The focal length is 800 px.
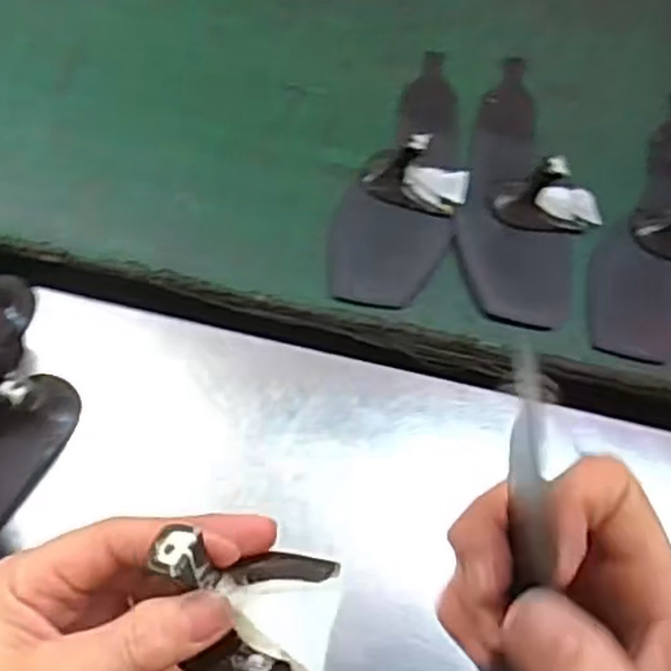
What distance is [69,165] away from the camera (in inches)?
22.24

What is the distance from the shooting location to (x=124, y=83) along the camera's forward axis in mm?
597

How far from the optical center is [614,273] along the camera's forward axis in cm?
54.1

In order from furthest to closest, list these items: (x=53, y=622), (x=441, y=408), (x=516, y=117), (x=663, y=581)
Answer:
(x=516, y=117), (x=441, y=408), (x=53, y=622), (x=663, y=581)

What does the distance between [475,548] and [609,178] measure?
0.40 m

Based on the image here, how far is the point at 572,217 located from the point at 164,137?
297 mm

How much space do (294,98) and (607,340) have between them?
11.24 inches

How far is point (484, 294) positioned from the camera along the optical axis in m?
0.53

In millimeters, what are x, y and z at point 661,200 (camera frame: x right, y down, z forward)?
(229, -95, 568)

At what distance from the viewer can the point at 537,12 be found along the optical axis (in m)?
0.67

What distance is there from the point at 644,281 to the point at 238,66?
33.3cm

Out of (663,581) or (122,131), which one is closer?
(663,581)

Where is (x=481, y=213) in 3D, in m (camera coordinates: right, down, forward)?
(0.101, -0.084, 0.555)

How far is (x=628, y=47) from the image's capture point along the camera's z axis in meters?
0.65

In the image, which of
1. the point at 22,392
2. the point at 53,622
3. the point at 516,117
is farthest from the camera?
the point at 516,117

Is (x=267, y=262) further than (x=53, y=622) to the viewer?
Yes

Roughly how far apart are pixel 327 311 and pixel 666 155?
0.28 meters

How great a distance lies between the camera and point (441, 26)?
65.7 cm

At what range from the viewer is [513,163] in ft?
1.91

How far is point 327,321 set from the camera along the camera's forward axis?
0.52 metres

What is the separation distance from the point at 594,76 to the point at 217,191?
0.31m

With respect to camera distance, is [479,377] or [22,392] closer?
[22,392]

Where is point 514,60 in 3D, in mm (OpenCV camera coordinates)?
(144, -222, 644)
